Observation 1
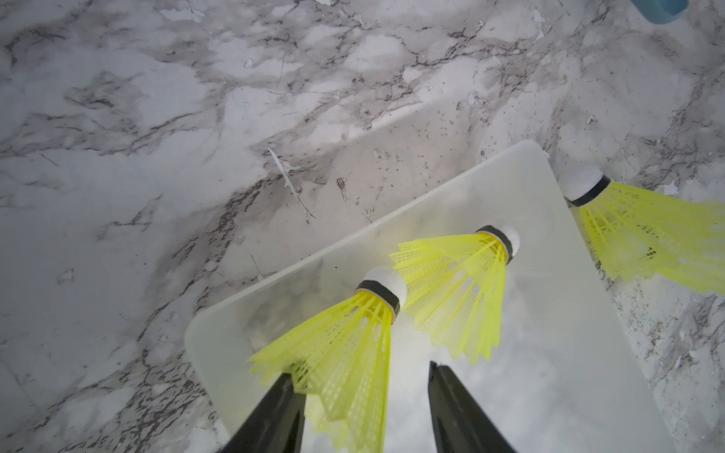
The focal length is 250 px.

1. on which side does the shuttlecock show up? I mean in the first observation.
right
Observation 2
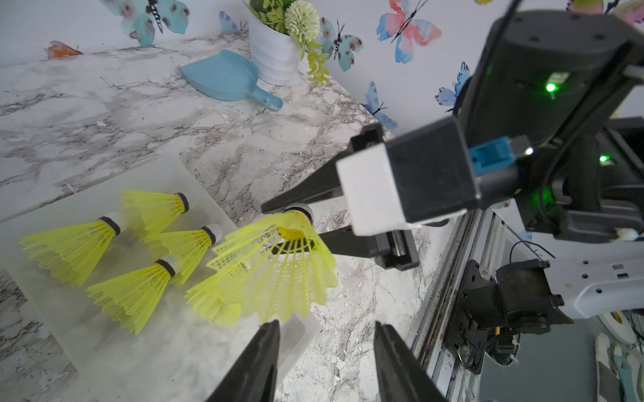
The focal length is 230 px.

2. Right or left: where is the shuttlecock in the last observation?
left
